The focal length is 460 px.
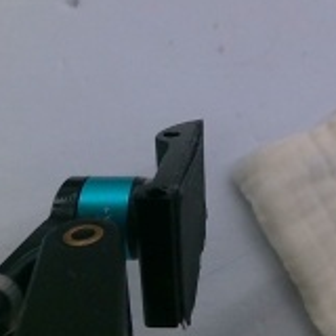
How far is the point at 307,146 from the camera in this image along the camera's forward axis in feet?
0.482

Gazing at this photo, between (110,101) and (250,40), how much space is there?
0.194 feet

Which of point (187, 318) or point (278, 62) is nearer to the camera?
point (187, 318)

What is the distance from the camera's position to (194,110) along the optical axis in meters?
0.153

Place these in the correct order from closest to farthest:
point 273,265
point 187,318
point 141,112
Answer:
point 187,318
point 273,265
point 141,112

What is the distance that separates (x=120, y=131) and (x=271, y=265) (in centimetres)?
6.2

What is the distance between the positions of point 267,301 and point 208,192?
36 millimetres

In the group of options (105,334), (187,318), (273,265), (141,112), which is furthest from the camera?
(141,112)

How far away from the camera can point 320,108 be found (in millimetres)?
155

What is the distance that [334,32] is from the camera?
0.573 ft

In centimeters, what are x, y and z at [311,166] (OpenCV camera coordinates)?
(4.7, 0.0, 14.3)

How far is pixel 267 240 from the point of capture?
131 millimetres

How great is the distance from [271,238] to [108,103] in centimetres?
6.8

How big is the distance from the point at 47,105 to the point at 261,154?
0.070 metres

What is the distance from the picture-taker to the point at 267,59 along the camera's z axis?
16.5 centimetres

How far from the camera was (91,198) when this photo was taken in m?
0.082

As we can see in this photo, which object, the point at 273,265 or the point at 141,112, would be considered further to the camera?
the point at 141,112

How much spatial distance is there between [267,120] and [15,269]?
102 millimetres

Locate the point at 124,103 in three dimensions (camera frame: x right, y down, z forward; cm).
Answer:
(-1.4, -2.1, 15.3)

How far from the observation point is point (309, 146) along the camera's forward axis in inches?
5.79

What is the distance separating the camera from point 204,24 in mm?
173

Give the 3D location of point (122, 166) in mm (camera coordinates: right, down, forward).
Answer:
(-13, -1, 142)

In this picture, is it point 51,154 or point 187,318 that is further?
point 51,154
